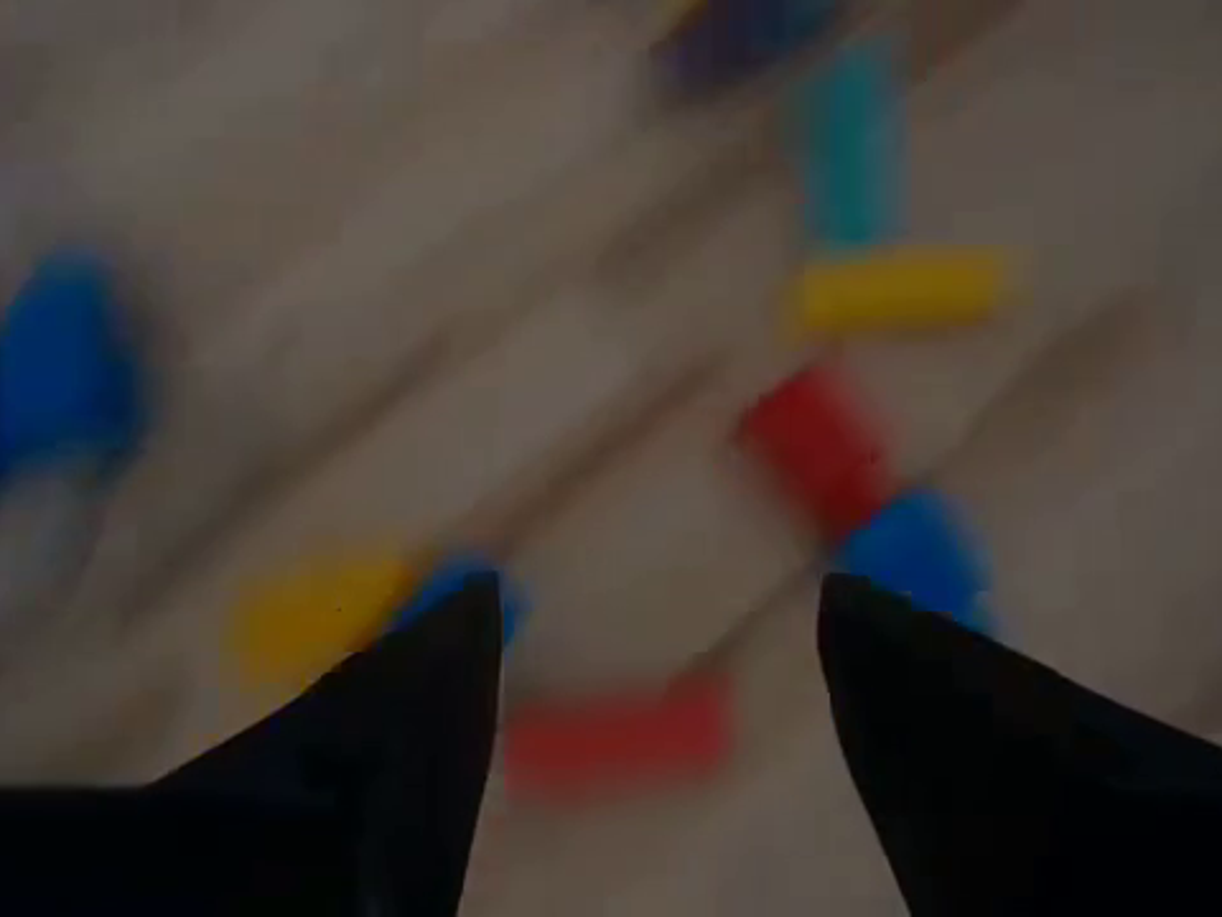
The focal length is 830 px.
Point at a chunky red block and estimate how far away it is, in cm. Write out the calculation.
Pixel: (612, 747)
Endpoints: (505, 763), (731, 721)
Span in the image = √((731 − 505)² + (763 − 721)²) = 230 px
True span ≈ 7.7 cm
Depth = focal length × true span ÷ span in the image = 830 × 7.7 ÷ 230 = 27.8 cm
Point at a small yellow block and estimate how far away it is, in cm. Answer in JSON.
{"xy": [910, 284], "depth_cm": 29.3}
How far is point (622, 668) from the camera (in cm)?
29.1
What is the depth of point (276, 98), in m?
0.310
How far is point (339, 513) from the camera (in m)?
0.294
